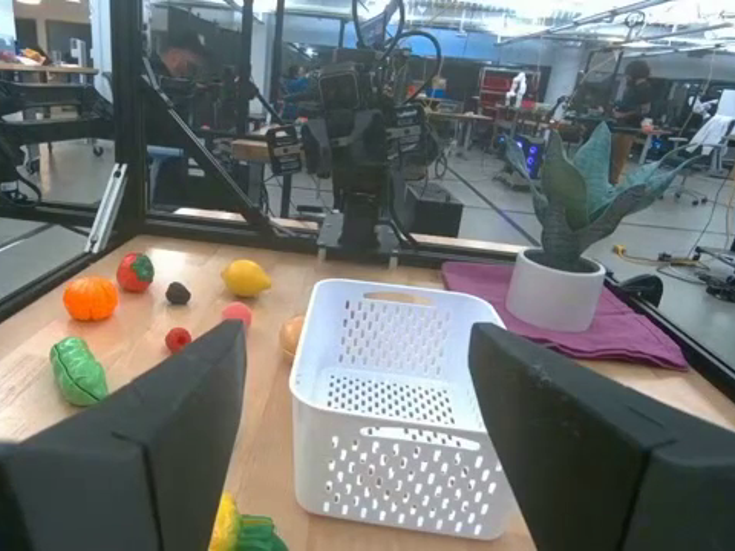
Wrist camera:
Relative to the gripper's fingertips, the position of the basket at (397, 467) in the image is lower.
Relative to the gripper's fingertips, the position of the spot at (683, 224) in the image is higher.
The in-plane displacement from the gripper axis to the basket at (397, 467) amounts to 4 centimetres to the right and 14 centimetres down.
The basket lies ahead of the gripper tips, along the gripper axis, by 12 centimetres.
